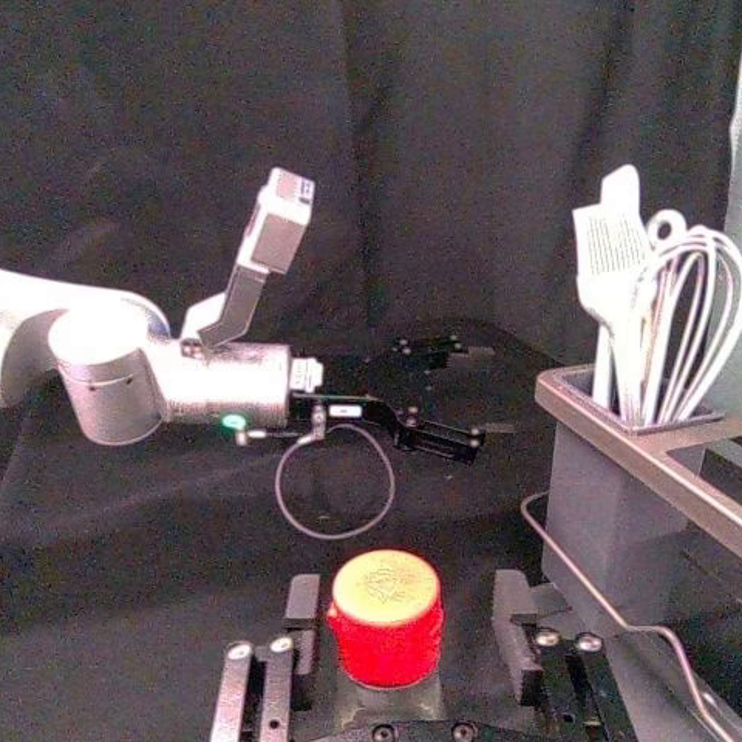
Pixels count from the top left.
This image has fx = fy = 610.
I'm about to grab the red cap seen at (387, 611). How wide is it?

3.1cm

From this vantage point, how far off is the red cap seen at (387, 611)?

15.4cm

